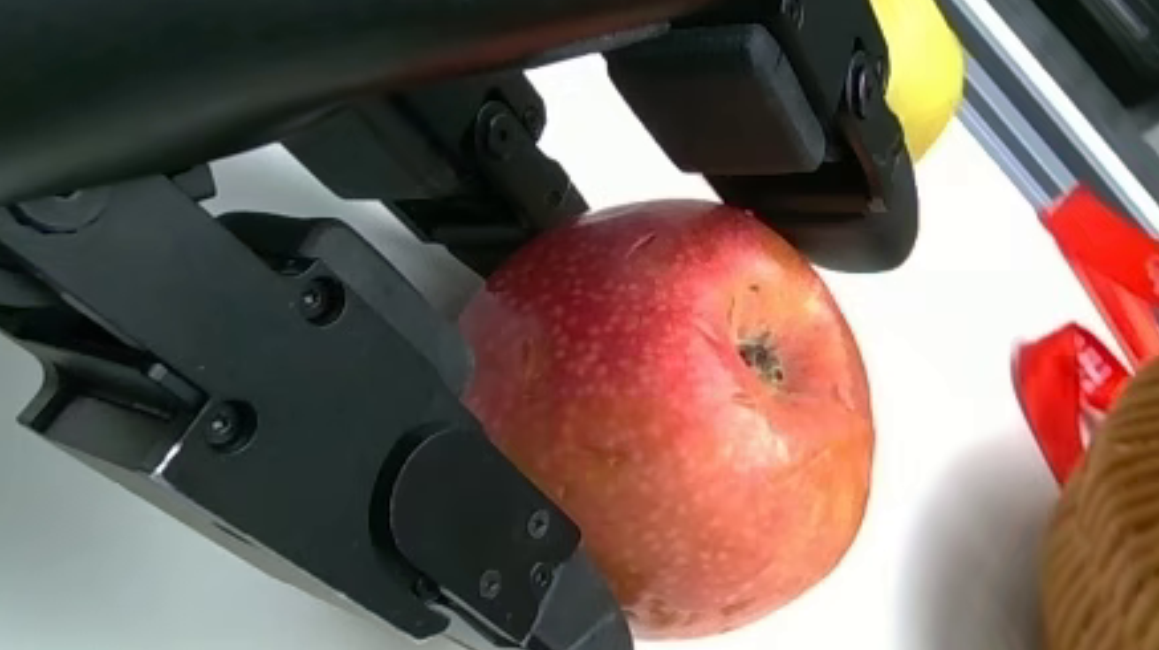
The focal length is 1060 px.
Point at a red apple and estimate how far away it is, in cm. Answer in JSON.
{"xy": [669, 378], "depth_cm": 13.2}
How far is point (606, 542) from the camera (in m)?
0.131
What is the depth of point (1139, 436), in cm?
21.2
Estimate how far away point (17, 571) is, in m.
0.126
